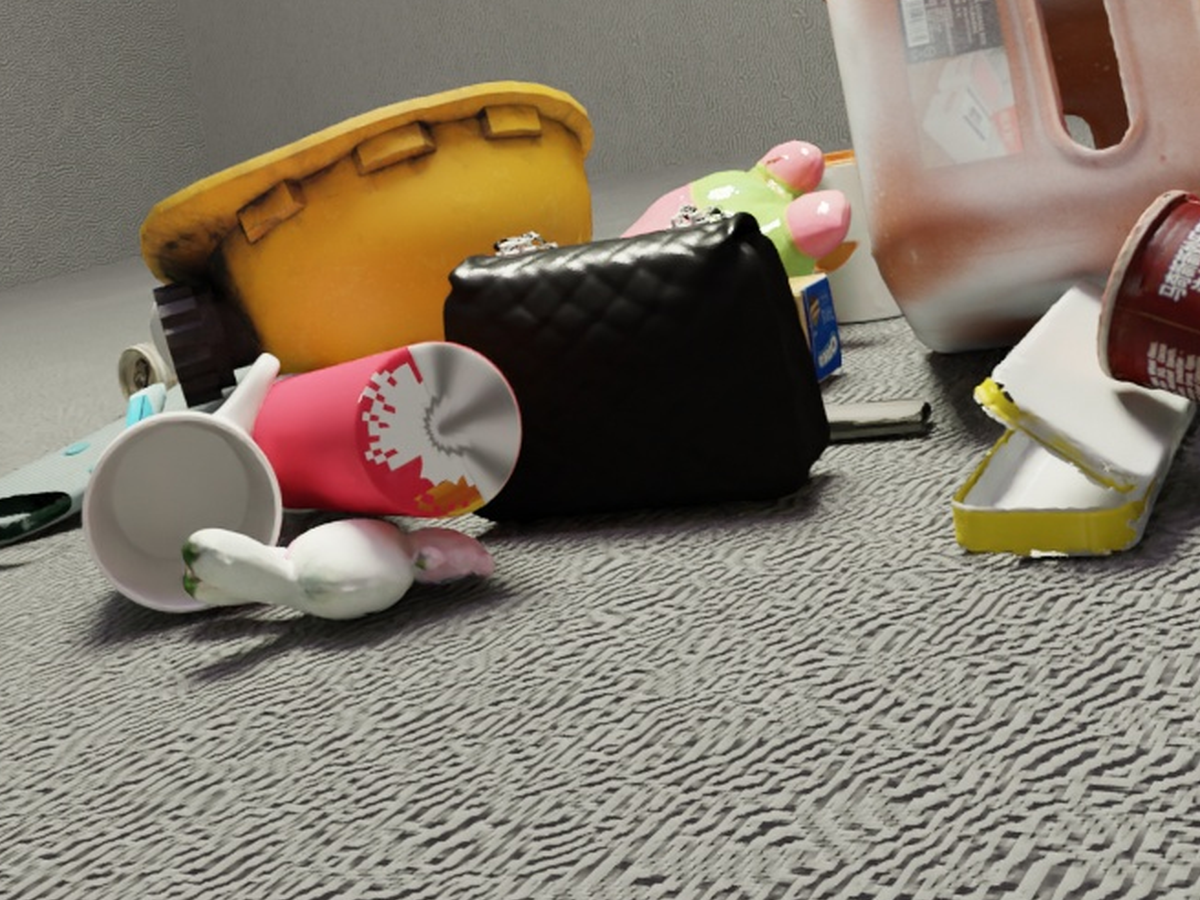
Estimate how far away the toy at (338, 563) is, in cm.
64.6
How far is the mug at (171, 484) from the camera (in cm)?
72.6
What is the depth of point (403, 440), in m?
0.700
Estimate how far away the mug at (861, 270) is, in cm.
109.8
